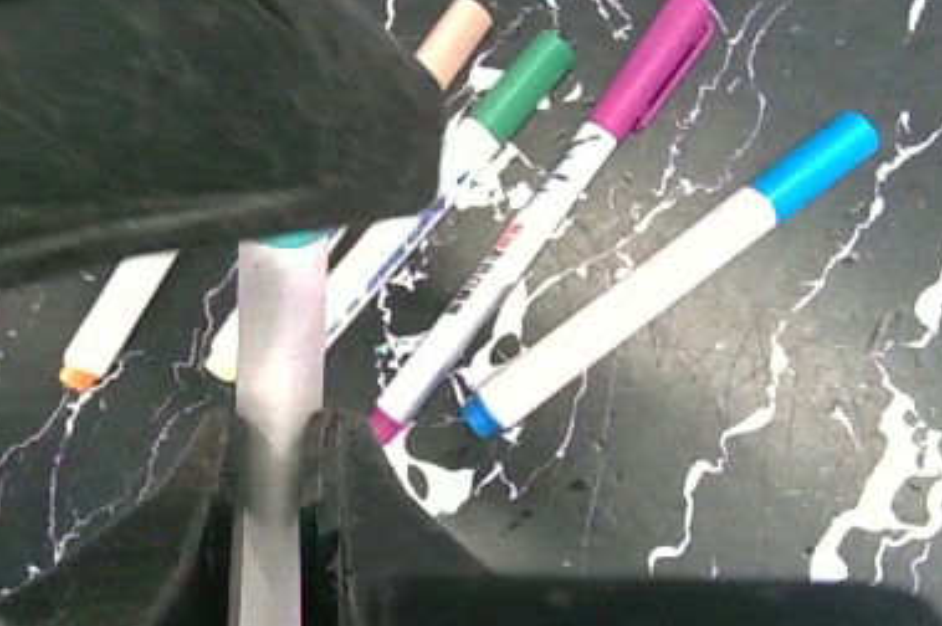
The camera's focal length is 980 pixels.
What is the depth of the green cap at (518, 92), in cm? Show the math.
Physical span ≈ 2.9 cm
Edge pixels: (488, 128), (562, 41)
Apparent span = √((562 − 488)² + (128 − 41)²) = 114 px
Depth = focal length × physical span / apparent span = 980 × 2.9 / 114 = 24.9 cm
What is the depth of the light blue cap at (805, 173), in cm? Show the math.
Physical span ≈ 3.0 cm
Edge pixels: (770, 200), (870, 123)
Apparent span = √((870 − 770)² + (200 − 123)²) = 126 px
Depth = focal length × physical span / apparent span = 980 × 3.0 / 126 = 23.3 cm
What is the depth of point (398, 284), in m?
0.270
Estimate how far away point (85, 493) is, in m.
0.288
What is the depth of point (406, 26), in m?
0.272
